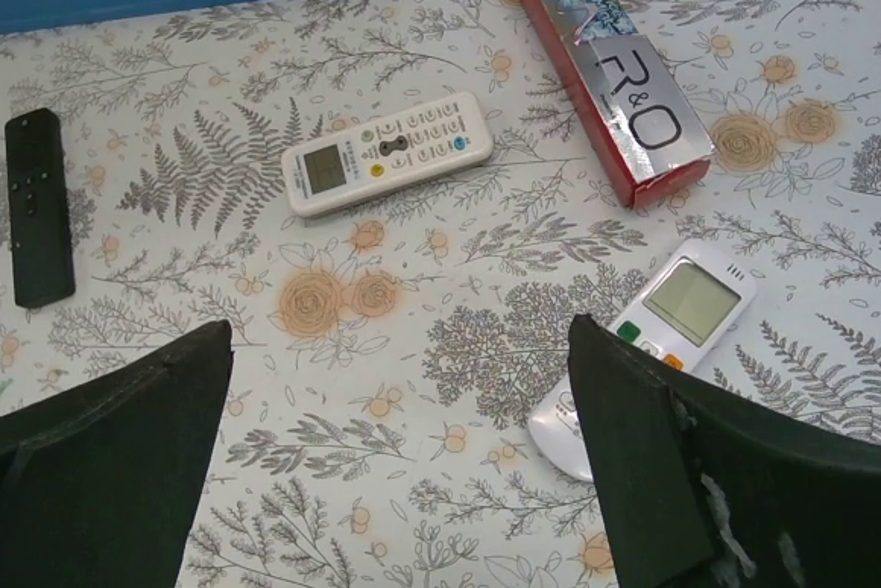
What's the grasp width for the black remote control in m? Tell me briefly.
I'd put it at 0.041 metres.
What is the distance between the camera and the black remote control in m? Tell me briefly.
Maybe 0.397 metres.
